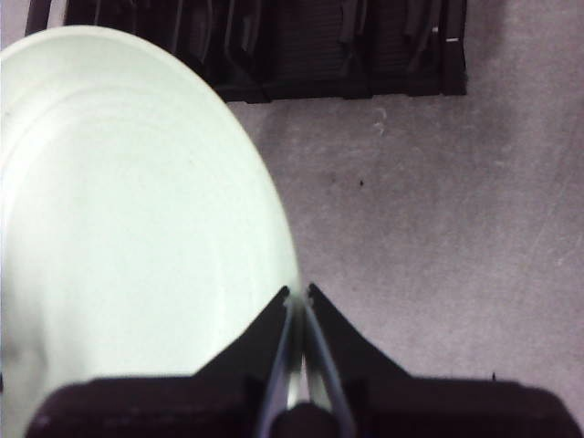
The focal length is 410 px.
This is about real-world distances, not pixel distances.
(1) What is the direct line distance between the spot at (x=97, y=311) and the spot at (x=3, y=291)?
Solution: 5.2 cm
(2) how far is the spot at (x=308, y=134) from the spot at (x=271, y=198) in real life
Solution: 22.2 cm
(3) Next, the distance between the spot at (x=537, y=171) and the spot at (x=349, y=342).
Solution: 25.2 cm
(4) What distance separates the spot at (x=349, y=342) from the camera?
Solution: 9.3 cm
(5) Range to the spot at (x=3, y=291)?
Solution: 19.2 cm
